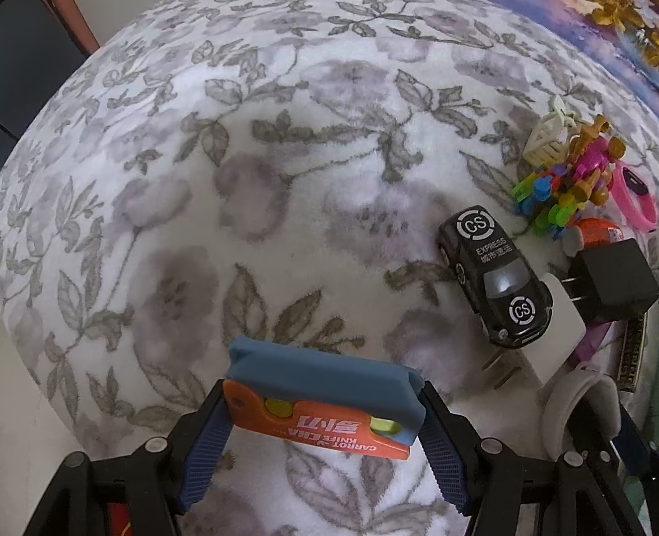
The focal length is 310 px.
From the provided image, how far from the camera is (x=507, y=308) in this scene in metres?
0.11

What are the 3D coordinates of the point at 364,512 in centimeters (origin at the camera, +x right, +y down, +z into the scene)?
(1.8, 11.8, 11.3)

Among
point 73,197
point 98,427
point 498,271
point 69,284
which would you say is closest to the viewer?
point 498,271

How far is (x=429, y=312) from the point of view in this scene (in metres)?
0.14

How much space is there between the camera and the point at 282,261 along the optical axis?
156mm

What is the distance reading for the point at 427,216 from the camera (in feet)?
0.53

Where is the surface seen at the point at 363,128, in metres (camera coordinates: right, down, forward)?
(0.022, -0.090, 0.181)

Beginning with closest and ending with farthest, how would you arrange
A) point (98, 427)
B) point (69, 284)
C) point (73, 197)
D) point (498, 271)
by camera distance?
point (498, 271)
point (98, 427)
point (69, 284)
point (73, 197)

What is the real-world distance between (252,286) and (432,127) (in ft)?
0.50

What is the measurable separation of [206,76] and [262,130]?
0.10 meters

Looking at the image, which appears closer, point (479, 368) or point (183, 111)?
point (479, 368)

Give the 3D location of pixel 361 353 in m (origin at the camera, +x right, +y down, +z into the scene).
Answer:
(0.016, 0.040, 0.140)

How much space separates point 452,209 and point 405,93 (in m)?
0.10

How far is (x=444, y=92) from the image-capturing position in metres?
0.19

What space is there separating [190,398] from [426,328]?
0.13 metres

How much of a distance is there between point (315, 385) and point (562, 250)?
171mm

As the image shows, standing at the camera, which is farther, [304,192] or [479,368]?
[304,192]

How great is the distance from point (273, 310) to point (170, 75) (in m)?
0.26

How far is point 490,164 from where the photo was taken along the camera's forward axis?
17.0 cm

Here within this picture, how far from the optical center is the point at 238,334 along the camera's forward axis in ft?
0.48

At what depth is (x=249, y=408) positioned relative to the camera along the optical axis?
3.51 inches

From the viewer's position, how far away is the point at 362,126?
7.15 inches

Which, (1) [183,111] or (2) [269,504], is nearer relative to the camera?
(2) [269,504]
